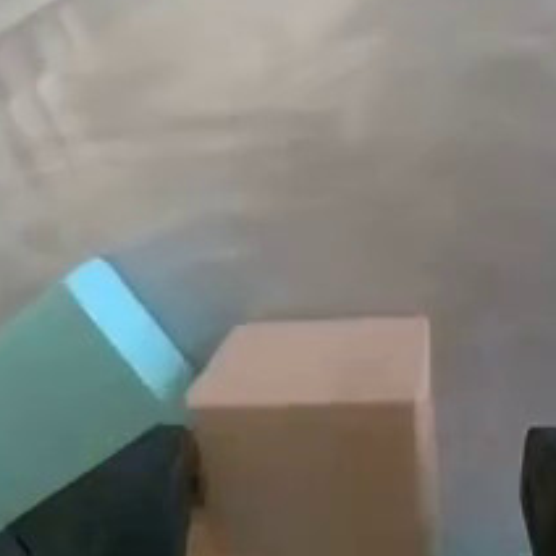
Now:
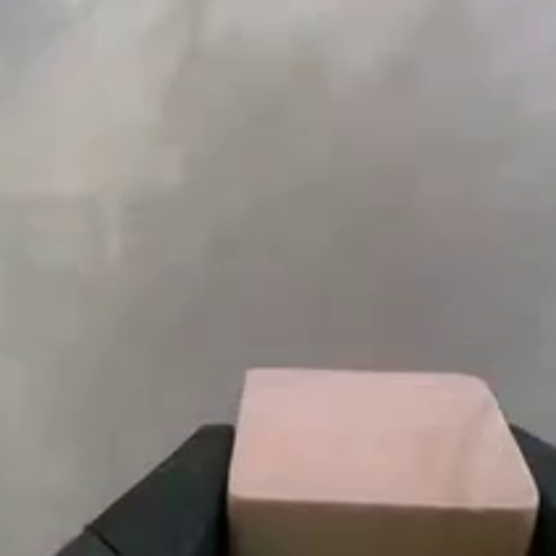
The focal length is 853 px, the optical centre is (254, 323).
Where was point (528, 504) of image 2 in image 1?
on the gripper
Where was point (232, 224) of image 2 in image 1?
out of view
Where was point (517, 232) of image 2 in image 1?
out of view
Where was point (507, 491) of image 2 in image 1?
on the gripper
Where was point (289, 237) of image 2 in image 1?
out of view
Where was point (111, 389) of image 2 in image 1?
out of view
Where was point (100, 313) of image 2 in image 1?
out of view
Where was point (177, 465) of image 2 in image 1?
on the gripper
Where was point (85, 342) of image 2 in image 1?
out of view
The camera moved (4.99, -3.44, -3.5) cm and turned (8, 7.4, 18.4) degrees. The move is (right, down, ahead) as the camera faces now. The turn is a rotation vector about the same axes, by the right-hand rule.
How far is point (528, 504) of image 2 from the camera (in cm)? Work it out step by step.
Match in image 1: it moves with the camera, so can't triangulate
Estimated depth: about 7.9 cm
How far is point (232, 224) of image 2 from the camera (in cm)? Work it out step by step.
Match in image 1: out of view, so can't triangulate
Estimated depth: about 15.0 cm
